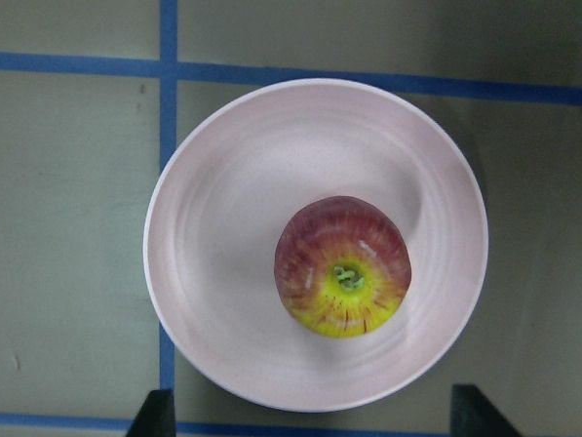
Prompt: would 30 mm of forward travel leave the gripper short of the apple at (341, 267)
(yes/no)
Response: Yes.

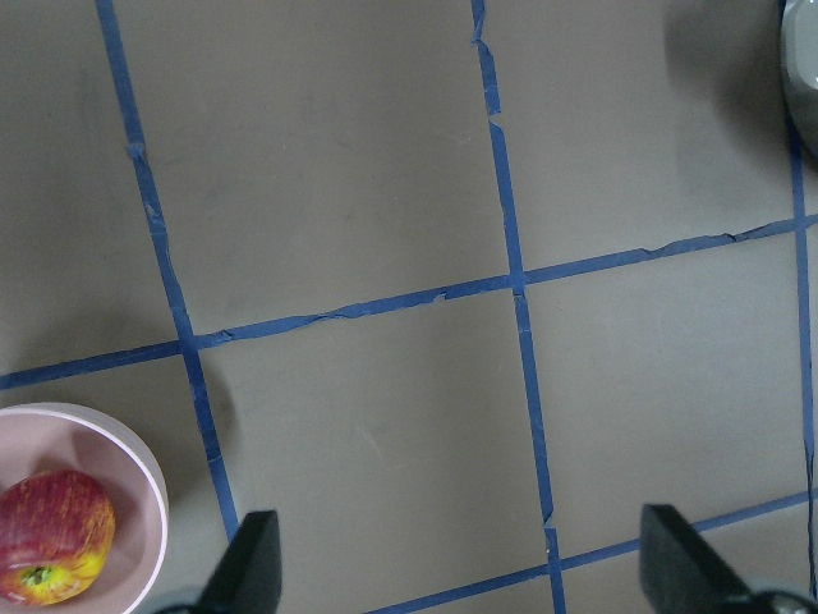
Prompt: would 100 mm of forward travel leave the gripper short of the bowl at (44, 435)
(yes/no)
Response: Yes.

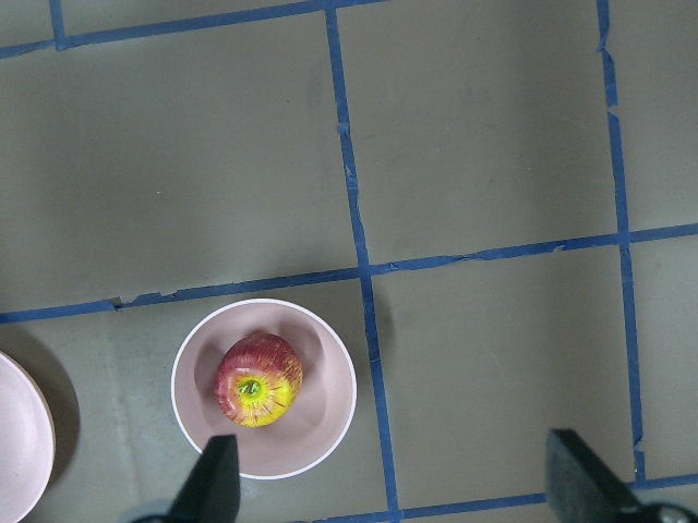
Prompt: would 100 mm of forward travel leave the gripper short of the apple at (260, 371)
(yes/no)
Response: Yes.

